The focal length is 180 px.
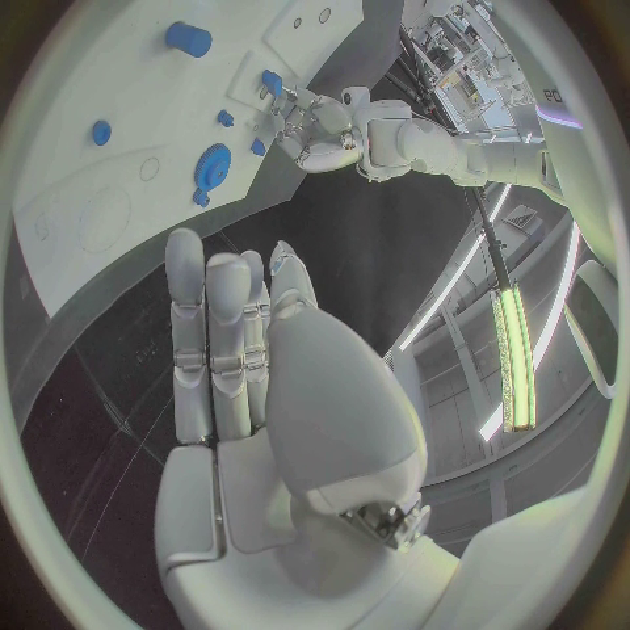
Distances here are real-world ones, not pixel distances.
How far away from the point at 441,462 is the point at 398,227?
2.527m

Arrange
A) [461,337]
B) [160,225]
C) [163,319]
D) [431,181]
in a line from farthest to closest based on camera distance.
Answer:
[461,337] → [431,181] → [163,319] → [160,225]

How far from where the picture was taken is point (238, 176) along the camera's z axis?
28.3 cm

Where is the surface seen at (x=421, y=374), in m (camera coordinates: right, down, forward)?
(1.994, 0.852, 2.686)

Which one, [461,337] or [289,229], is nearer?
[289,229]

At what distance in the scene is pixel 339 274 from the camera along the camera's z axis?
1.100 metres

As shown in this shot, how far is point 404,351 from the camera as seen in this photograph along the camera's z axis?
2533 millimetres

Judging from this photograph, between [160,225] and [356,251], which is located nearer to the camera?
[160,225]

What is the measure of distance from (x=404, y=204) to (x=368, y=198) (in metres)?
0.257

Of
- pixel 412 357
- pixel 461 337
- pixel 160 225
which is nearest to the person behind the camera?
pixel 160 225

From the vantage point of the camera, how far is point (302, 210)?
98.1 centimetres

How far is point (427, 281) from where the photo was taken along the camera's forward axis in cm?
111.5

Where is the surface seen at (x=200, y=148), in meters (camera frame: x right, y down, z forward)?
(-0.135, -0.165, 0.158)

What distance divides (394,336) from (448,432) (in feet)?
6.343

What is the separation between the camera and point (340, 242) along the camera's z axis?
103.7cm

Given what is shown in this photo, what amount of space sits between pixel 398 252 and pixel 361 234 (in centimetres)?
27.6

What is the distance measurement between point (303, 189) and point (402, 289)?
32.80 inches

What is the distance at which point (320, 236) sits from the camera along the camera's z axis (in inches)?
40.56

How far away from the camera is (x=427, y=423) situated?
214.5 cm

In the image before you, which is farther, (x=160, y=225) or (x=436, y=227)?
(x=436, y=227)

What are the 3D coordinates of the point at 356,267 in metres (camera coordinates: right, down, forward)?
(0.300, -0.241, 1.083)

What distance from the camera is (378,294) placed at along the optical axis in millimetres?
1136

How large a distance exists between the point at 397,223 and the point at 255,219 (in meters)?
0.889
